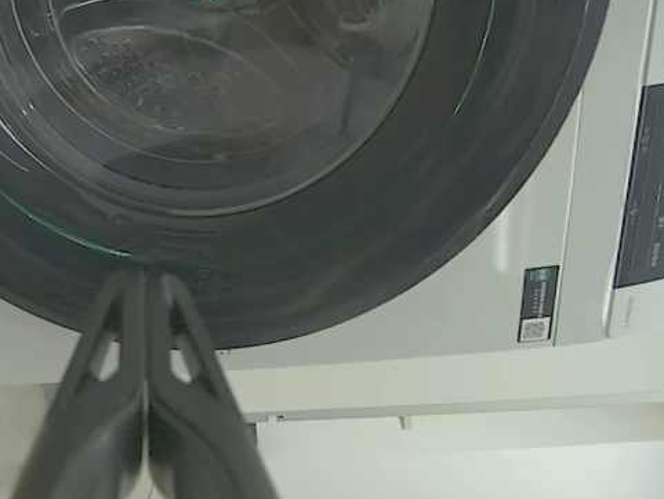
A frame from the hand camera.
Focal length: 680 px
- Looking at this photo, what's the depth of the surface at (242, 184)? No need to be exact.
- About 43 cm from the camera.
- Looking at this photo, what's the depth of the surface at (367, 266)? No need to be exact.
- About 44 cm from the camera.
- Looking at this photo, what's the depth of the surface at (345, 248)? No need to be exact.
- About 44 cm from the camera.
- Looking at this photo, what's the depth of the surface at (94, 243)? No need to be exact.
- About 41 cm from the camera.
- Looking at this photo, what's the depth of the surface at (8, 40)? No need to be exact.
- About 38 cm from the camera.
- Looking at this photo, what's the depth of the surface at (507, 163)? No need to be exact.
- About 42 cm from the camera.
